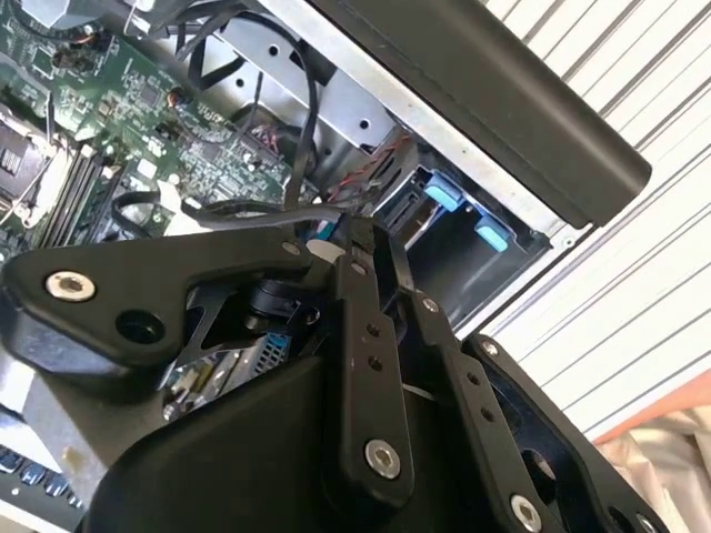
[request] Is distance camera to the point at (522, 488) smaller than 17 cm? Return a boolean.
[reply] true
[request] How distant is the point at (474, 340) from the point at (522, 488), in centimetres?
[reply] 4.9 cm
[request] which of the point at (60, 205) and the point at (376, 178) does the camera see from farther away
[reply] the point at (60, 205)
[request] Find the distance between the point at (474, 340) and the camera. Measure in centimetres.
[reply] 11.6 cm
